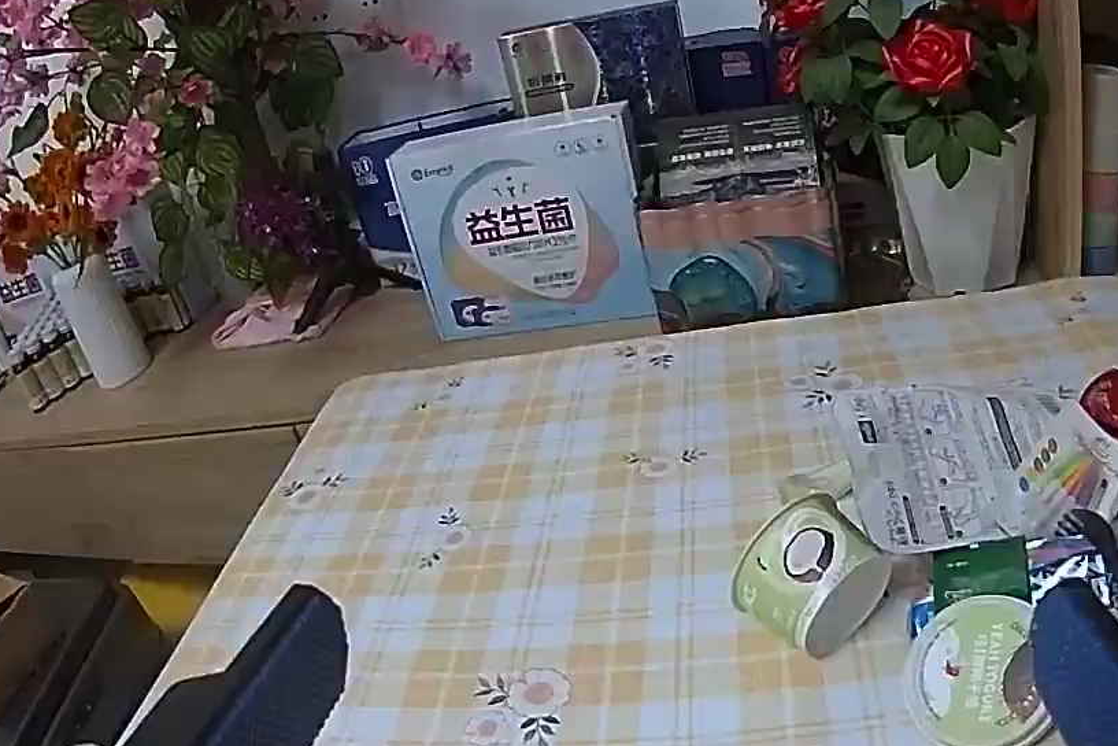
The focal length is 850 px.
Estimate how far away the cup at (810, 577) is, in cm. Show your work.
Actual size ≈ 7.4 cm
Endpoints: (763, 625), (858, 530)
Apparent size = √((858 − 763)² + (625 − 530)²) = 134 px
Distance from the camera = focal length × actual size ÷ apparent size = 850 × 7.4 ÷ 134 = 46.9 cm
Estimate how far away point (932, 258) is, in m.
0.868
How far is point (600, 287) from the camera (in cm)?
94.9
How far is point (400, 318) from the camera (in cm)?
108.5
